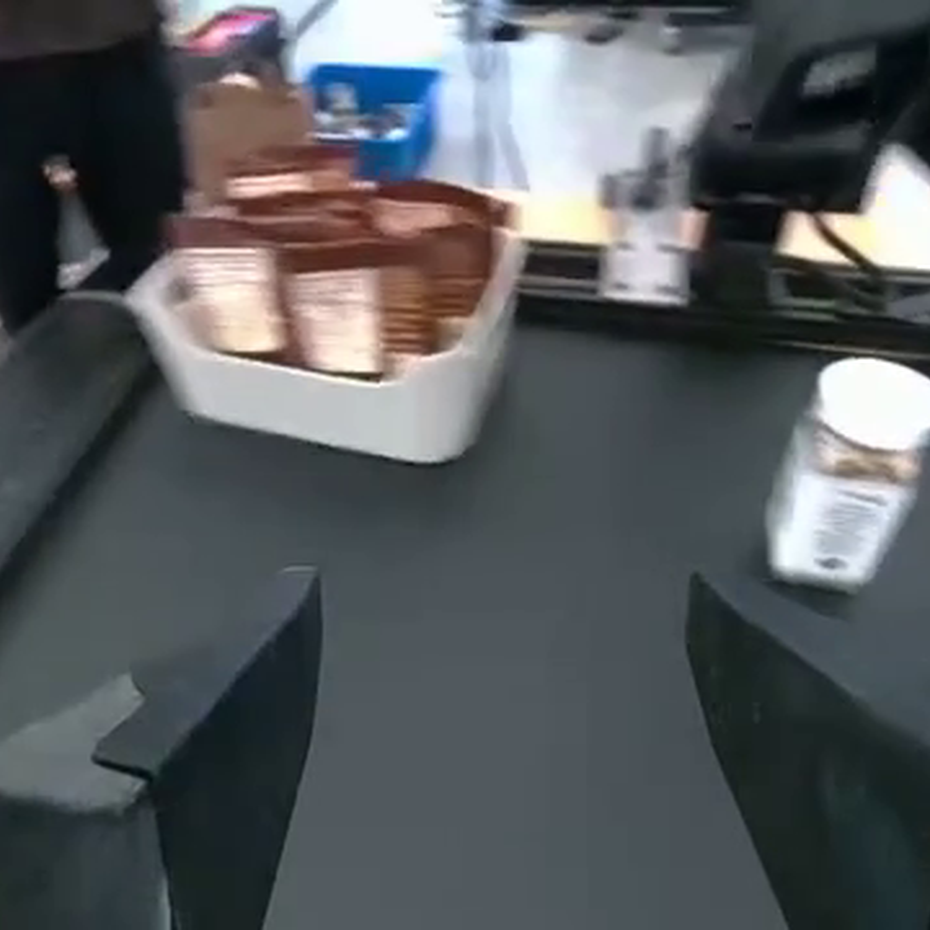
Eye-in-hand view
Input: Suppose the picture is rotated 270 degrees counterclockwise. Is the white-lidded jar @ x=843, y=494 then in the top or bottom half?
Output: bottom
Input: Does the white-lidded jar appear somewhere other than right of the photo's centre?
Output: no
